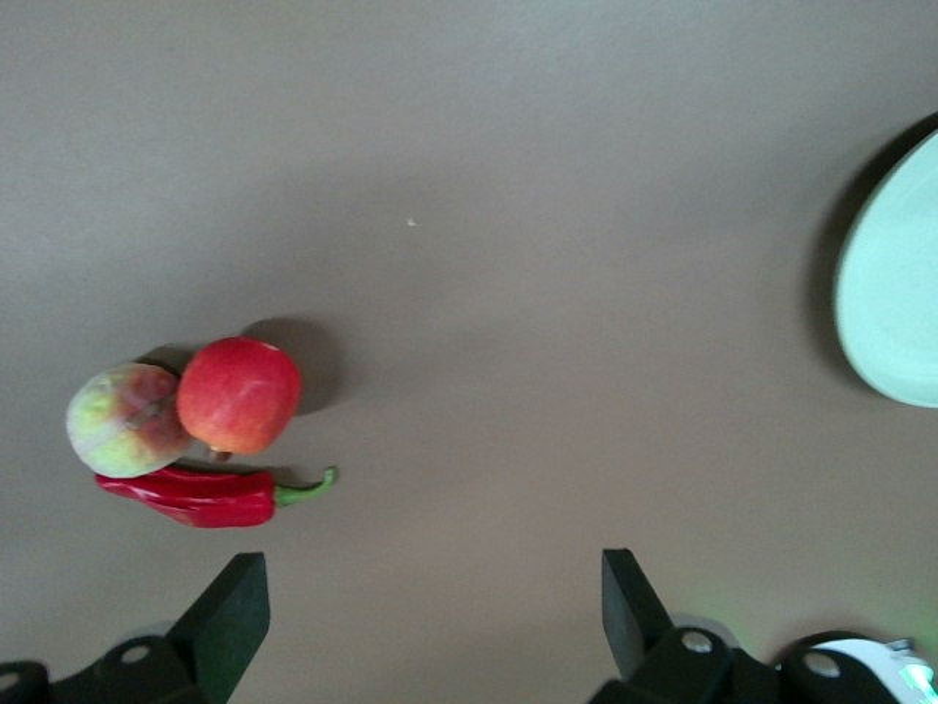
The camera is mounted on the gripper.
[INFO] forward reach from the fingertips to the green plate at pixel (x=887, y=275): 248 millimetres
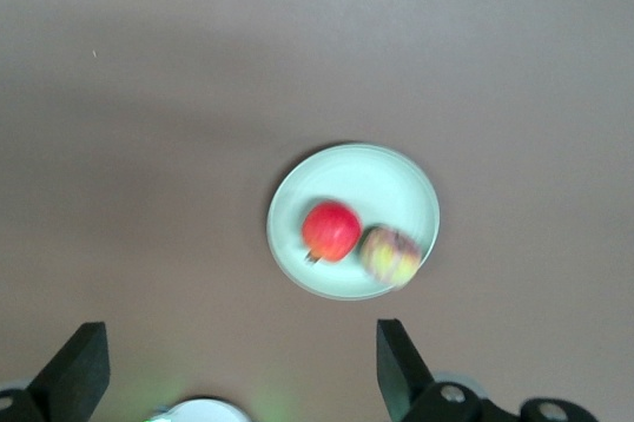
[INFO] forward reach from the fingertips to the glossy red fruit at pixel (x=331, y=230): 393 millimetres
